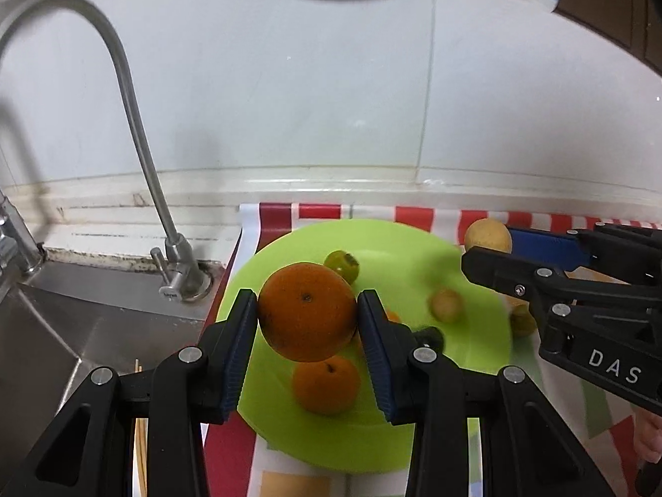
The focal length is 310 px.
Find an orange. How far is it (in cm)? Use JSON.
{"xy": [306, 304], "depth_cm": 10.5}
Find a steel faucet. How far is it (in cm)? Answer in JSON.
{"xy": [186, 282], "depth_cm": 24.8}
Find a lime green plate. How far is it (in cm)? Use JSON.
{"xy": [405, 264], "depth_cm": 26.0}
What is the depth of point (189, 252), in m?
0.26
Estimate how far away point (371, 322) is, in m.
0.10
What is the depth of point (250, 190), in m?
0.31
